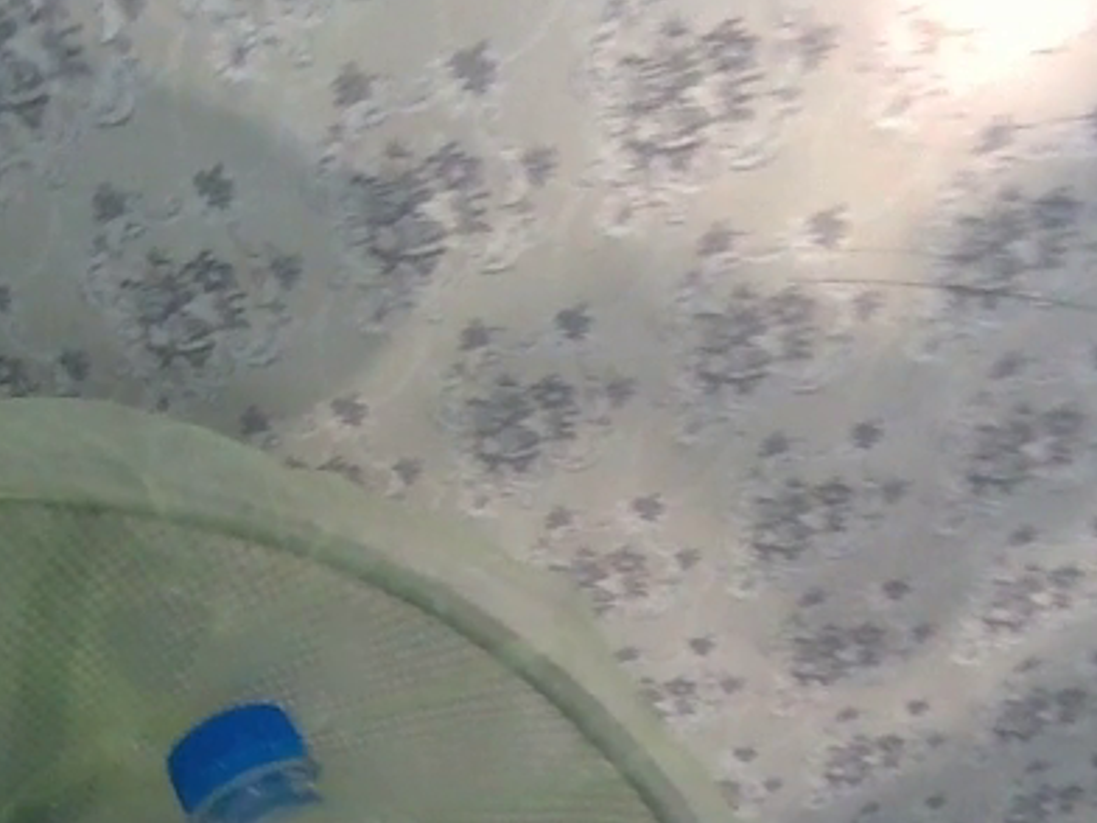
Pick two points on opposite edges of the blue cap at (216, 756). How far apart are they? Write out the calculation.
Actual size: about 3.0 cm
Edge pixels: (171, 778), (293, 720)
Size in the image = sqrt((293 - 171)^2 + (778 - 720)^2) = 135 px
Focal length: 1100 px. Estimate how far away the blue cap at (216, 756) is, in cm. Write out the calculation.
Distance from the camera = focal length * actual size / size in the image = 1100 * 3.0 / 135 = 24.4 cm
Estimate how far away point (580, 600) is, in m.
0.459
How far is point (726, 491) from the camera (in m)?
0.419
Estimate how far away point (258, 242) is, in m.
0.339
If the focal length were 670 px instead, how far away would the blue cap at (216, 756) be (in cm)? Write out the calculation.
Distance from the camera = focal length * actual size / size in the image = 670 * 3.0 / 135 = 14.9 cm
